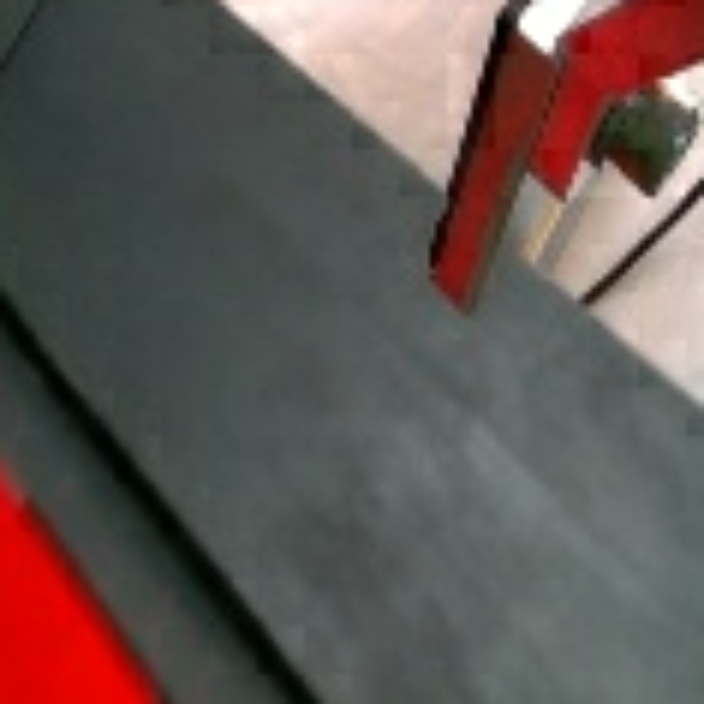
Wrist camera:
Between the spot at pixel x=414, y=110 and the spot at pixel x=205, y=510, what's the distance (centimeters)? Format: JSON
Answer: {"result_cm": 29.4}
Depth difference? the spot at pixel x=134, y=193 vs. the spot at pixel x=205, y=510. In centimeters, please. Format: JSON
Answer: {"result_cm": 7.6}
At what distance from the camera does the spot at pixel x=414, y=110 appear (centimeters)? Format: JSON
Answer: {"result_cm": 60.1}
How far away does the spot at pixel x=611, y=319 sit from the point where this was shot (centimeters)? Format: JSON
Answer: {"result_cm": 55.1}
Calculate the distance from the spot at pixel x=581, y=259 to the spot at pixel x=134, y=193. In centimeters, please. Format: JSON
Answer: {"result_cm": 26.2}
